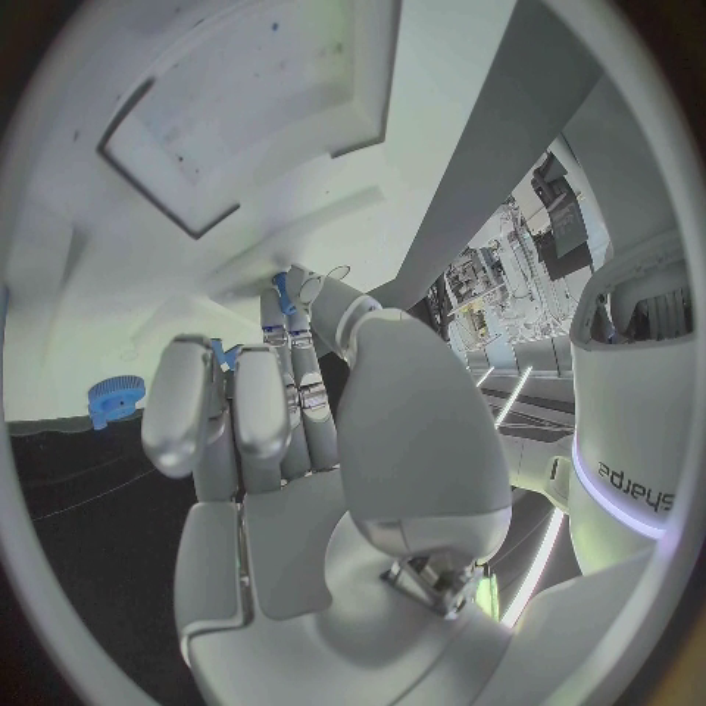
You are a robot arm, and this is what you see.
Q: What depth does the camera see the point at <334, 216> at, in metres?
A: It's 0.104 metres away.
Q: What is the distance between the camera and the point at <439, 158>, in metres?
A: Maybe 0.093 metres.
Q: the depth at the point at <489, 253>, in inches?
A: Somewhere near 98.5 inches.
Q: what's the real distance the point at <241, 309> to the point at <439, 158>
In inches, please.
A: My estimate is 6.3 inches.
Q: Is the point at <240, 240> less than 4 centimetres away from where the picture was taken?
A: no
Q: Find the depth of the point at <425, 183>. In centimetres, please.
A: 11.3 centimetres, roughly.
